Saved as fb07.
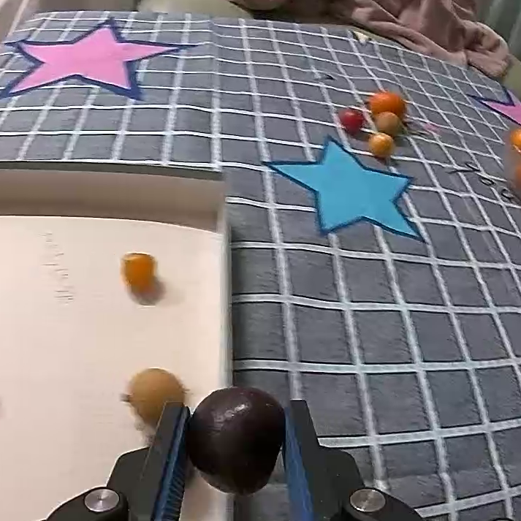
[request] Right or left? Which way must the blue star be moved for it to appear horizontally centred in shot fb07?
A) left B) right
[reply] A
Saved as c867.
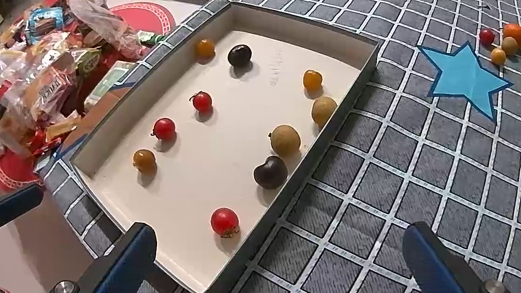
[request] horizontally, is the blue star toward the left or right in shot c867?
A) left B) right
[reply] B
